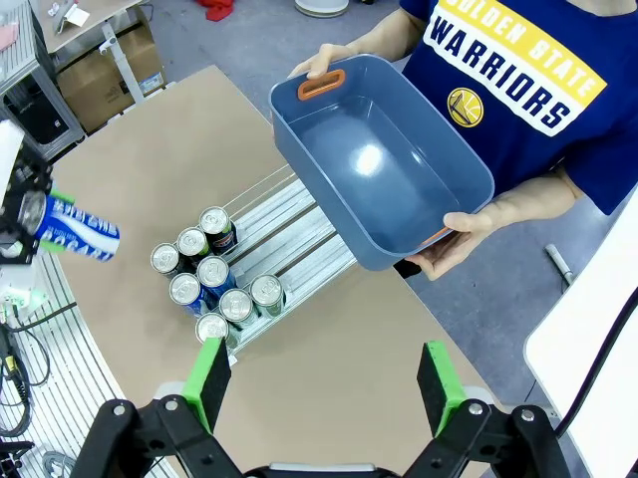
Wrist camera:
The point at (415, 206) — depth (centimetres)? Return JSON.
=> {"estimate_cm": 51.0}
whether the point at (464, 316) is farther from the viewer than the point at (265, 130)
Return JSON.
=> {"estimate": true}
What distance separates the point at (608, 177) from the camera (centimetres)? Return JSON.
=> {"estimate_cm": 40.7}
